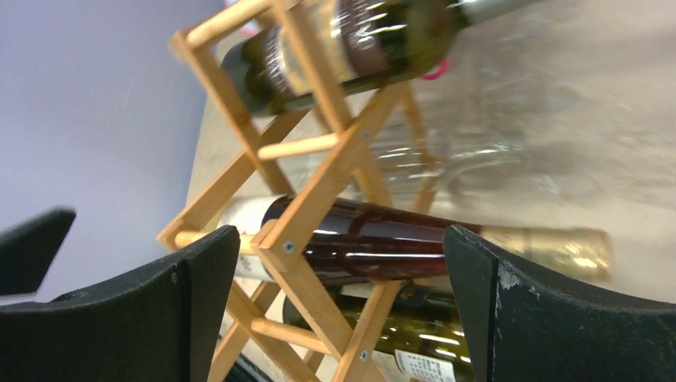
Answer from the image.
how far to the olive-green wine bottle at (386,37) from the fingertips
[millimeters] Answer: Distance is 138 mm.
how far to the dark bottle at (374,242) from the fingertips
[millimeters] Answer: Distance is 88 mm.
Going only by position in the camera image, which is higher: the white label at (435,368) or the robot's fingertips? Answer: The robot's fingertips are higher in the camera image.
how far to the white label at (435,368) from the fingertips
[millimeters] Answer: Distance is 159 mm.
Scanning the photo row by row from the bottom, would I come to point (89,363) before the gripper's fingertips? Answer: Yes.
